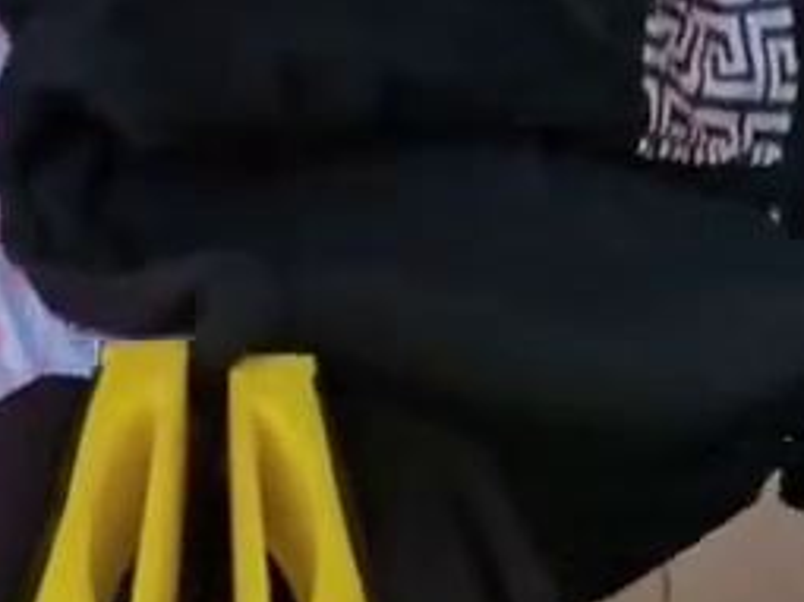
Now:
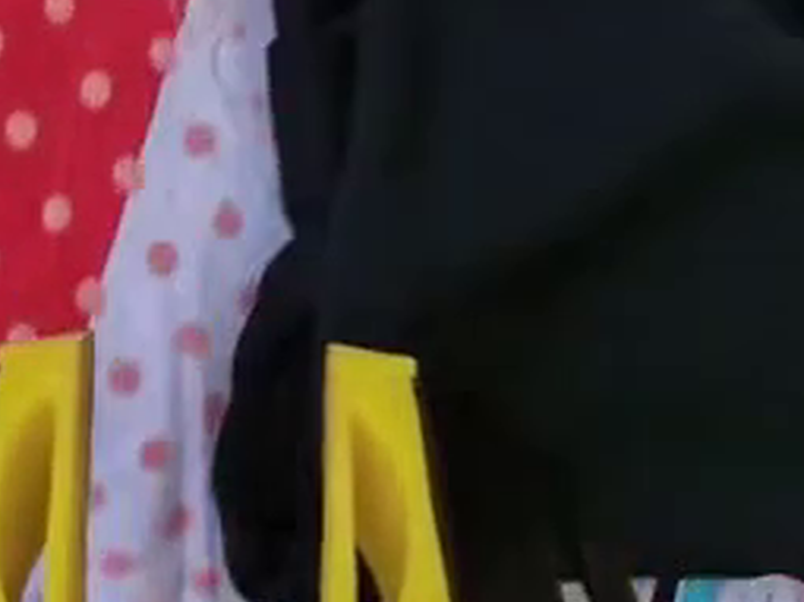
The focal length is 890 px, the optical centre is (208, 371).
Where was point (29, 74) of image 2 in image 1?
out of view
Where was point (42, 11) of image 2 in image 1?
out of view
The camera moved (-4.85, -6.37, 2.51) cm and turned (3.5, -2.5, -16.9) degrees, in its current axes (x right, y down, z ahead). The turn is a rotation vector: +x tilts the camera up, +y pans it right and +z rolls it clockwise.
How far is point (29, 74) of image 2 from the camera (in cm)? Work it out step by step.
Match in image 1: out of view, so can't triangulate
Depth ≈ 23.2 cm
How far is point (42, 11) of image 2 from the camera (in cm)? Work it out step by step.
Match in image 1: out of view, so can't triangulate
Depth ≈ 22.9 cm
